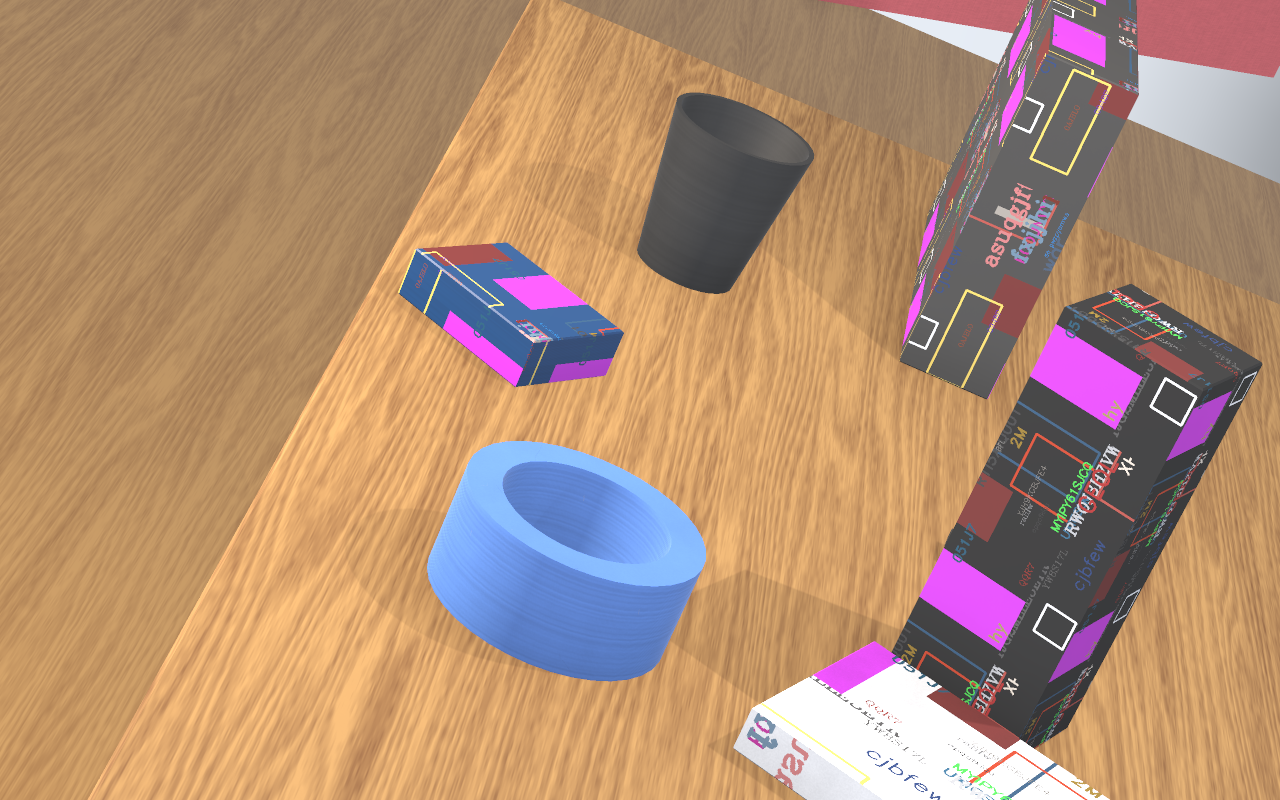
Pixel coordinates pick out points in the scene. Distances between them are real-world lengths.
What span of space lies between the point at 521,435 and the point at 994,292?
0.36 m

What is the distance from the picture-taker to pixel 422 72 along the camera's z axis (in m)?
4.59

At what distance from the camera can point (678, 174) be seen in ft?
5.28

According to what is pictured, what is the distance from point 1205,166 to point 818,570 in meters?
4.63

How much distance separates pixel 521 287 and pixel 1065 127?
32.7 cm

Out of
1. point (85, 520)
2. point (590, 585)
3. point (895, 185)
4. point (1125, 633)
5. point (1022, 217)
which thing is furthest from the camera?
point (85, 520)

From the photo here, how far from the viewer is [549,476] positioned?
1.27 m

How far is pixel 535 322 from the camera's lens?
1443 mm

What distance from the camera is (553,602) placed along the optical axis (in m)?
1.19

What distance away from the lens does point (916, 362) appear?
1.66m

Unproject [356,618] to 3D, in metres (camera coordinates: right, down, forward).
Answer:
(-0.114, 0.088, 1.184)

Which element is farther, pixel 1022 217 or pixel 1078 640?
pixel 1022 217

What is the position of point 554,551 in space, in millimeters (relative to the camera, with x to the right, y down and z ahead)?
(-35, 61, 1193)

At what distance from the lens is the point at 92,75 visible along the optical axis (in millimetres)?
4067

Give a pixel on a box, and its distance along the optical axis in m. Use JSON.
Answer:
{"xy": [1074, 508], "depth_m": 1.243}

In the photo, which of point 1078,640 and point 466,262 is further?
point 466,262

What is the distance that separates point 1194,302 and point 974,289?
372mm

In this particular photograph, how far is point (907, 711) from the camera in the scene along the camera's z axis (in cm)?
124.9
